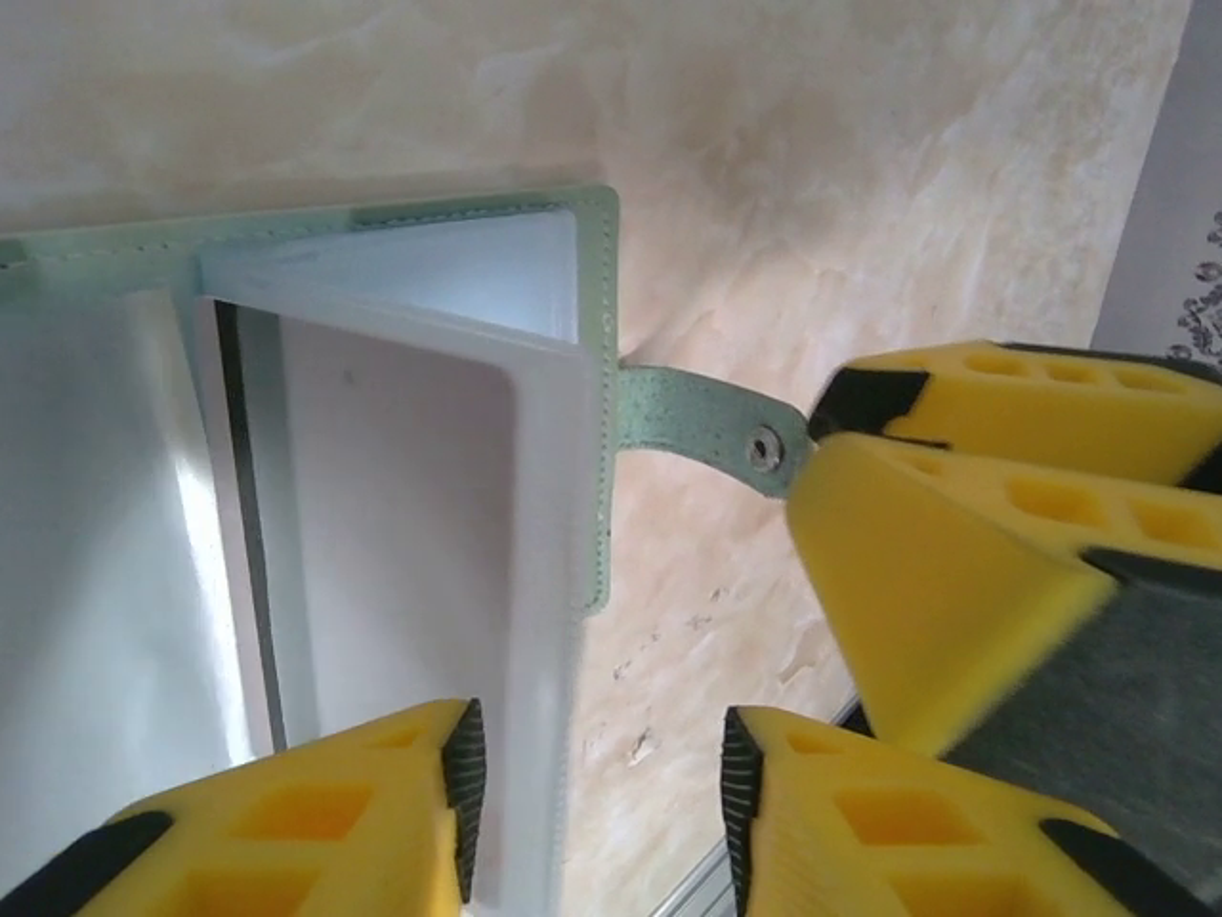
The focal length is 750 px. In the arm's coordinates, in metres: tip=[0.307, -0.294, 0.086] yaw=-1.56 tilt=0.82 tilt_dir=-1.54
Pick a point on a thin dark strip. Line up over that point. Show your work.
Thin dark strip: pixel (249, 537)
Going straight down, the gripper lands at: (327, 539)
Gap right in the image: about -0.016 m
Gap up in the image: about 0.009 m
Image right, in the arm's axes = (cos(yaw), sin(yaw)) = (cos(-1.56), sin(-1.56)) = (0.011, -1.000)
Image up, in the arm's axes = (-sin(yaw), cos(yaw)) = (1.000, 0.011)
Move = gap right * image right + gap up * image up = -0.016 * (0.011, -1.000) + 0.009 * (1.000, 0.011) = (0.009, 0.016) m
Goal = tip + move = (0.307, -0.294) + (0.009, 0.016) = (0.316, -0.278) m
Distance to move = sqrt(0.009^2 + 0.016^2) = 0.018 m
Already lined up (within 0.02 m)? 0.018 < 0.02, so yes
